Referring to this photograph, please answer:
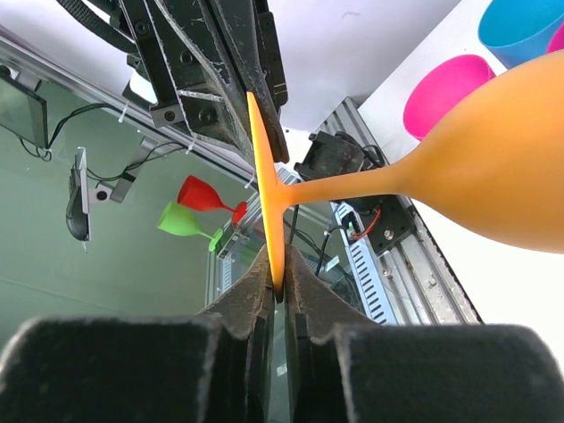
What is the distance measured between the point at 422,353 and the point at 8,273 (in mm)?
926

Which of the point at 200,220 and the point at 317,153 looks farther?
the point at 200,220

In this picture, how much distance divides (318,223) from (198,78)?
0.515m

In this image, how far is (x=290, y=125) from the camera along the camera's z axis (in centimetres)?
81.4

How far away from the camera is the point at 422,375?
3.1 centimetres

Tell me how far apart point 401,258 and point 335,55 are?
1.489 feet

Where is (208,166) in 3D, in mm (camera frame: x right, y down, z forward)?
(-178, -109, 844)

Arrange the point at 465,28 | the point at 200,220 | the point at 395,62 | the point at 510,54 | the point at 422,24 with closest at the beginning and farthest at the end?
the point at 510,54
the point at 465,28
the point at 422,24
the point at 395,62
the point at 200,220

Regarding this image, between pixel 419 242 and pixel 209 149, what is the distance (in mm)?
528

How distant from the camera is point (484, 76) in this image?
29.3 cm

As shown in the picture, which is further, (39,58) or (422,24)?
(422,24)

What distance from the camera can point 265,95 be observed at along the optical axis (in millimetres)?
139

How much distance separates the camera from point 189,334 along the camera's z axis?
0.035 metres

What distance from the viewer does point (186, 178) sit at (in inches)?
34.12

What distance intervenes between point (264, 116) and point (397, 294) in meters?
0.384

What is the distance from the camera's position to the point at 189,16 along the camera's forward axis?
0.145 metres

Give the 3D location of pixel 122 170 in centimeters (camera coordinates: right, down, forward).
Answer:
(-36.5, -9.3, 79.7)

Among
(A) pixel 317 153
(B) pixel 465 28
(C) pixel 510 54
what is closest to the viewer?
(C) pixel 510 54

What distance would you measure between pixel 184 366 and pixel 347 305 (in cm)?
5.9

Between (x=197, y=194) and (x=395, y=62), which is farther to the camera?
(x=197, y=194)

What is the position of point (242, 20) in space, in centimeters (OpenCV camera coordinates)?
(-1.7, -8.0, 14.5)

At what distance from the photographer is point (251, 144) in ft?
0.448

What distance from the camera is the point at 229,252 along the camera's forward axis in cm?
89.7
